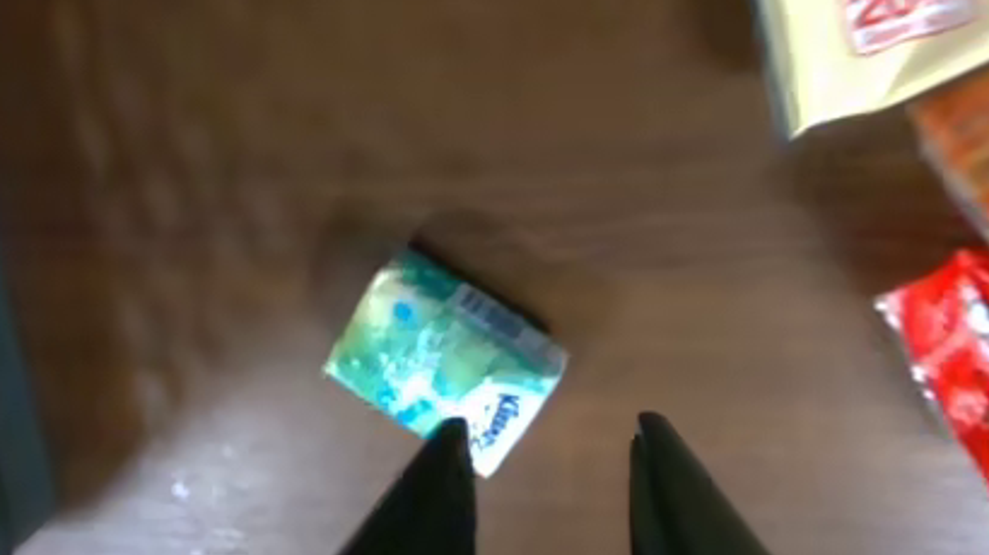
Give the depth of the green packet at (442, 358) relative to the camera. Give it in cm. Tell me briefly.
The estimated depth of the green packet at (442, 358) from the camera is 27.2 centimeters.
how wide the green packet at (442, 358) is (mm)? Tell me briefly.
The green packet at (442, 358) has a width of 74 millimeters.
